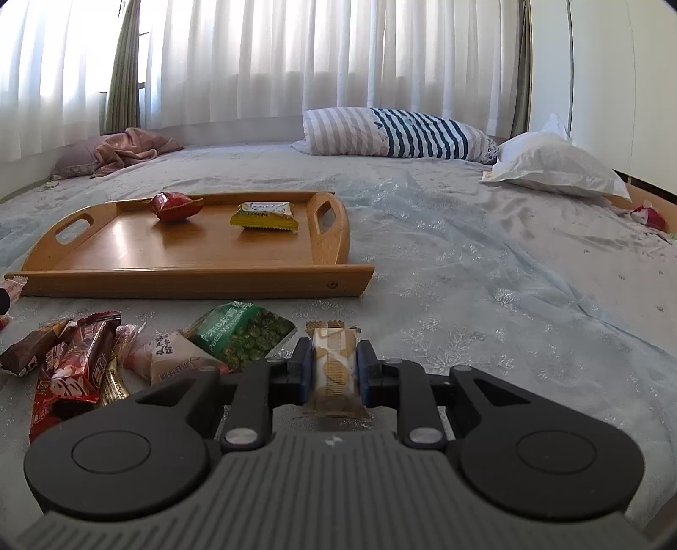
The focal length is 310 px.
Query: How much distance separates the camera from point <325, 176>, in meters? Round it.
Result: 0.8 m.
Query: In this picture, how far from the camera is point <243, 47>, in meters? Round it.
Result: 1.3 m.
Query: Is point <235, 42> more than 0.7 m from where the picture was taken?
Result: Yes.
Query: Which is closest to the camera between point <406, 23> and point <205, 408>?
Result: Point <205, 408>.
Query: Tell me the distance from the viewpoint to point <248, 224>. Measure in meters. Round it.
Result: 0.3 m.
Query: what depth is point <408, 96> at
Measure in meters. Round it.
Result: 1.5 m.
